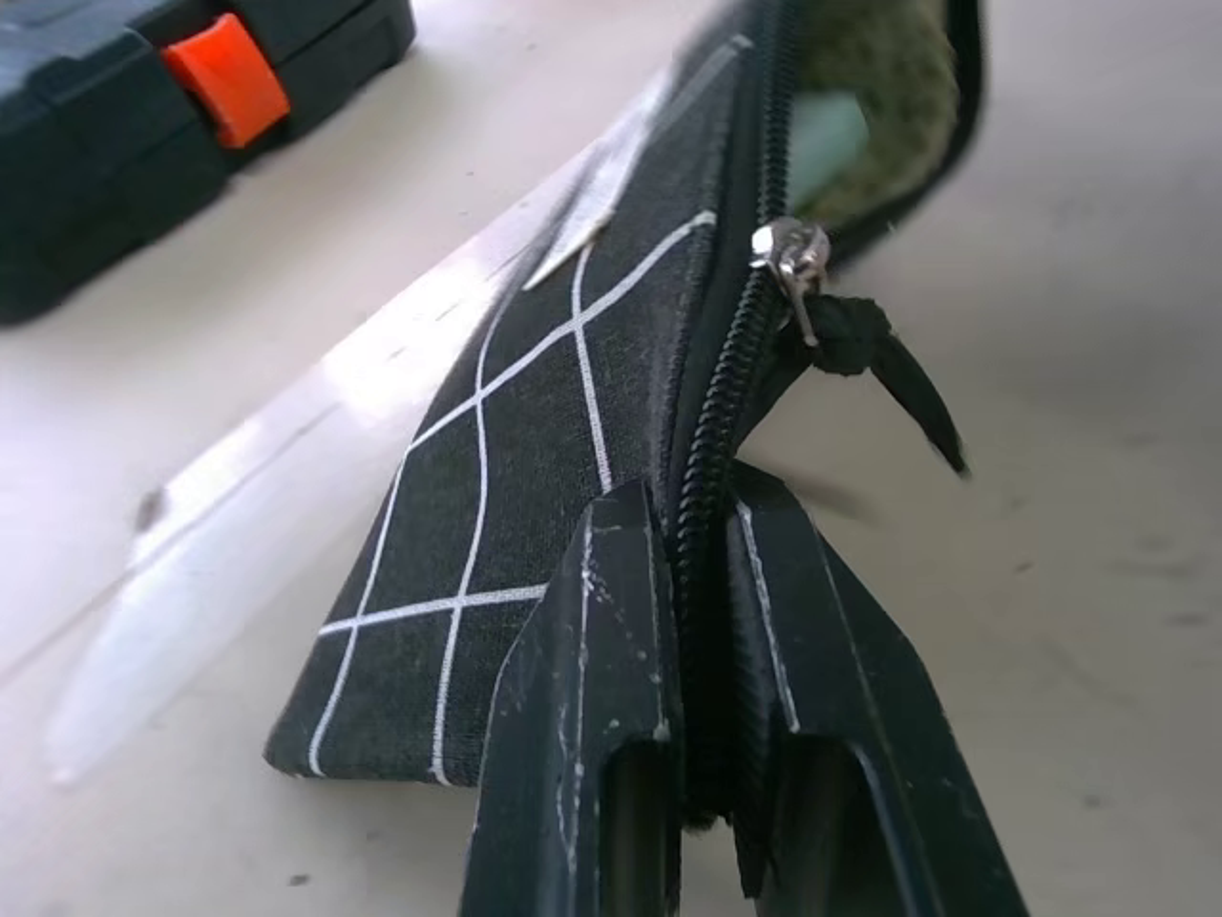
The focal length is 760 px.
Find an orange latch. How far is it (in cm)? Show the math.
Location: (222, 67)
Opposite edges: (201, 99), (262, 56)
Apparent size = √((262 - 201)² + (99 - 56)²) = 75 px
Actual size ≈ 2.7 cm
Depth = focal length · actual size / apparent size = 760 · 2.7 / 75 = 27.4 cm
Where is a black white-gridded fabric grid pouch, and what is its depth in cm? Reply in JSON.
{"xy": [625, 367], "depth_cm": 11.1}
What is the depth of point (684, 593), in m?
0.073
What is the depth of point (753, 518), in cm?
7.4
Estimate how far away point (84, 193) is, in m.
0.243
